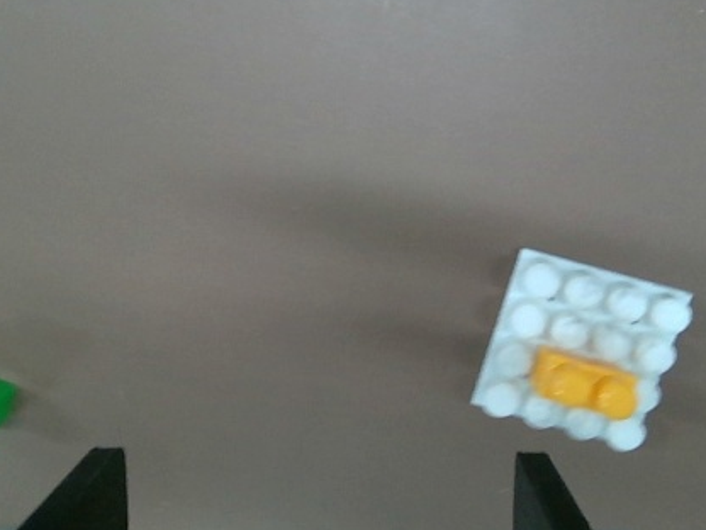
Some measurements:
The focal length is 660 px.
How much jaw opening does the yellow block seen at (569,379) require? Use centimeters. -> approx. 3.1 centimeters
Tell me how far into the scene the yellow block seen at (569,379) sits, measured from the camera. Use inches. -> approx. 17.3 inches
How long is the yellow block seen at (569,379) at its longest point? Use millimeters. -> approx. 70 millimeters
